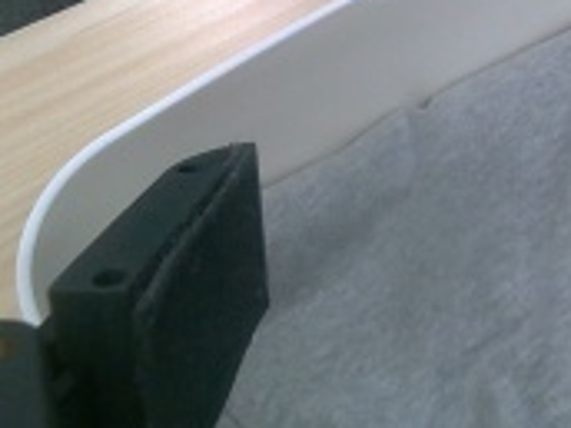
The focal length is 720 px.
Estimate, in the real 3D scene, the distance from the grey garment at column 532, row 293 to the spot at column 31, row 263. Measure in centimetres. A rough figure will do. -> Around 13 centimetres.
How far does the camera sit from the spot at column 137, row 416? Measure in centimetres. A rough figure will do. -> About 7 centimetres from the camera.
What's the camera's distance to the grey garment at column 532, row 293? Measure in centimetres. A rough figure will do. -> I'd say 21 centimetres.
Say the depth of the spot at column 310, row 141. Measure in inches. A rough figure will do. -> It's about 9 inches away.
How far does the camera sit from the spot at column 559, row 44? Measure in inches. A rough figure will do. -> It's about 10 inches away.
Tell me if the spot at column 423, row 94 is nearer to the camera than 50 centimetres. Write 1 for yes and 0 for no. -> 1
